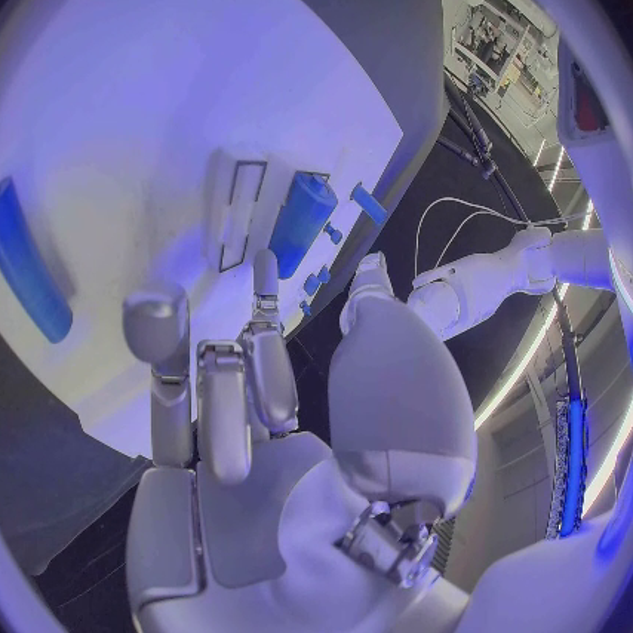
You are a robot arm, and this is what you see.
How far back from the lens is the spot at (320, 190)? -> Approximately 108 mm
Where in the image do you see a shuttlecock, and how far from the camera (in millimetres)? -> No shuttlecock in view
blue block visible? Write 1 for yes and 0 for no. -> 1
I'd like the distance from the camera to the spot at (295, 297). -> Approximately 305 mm
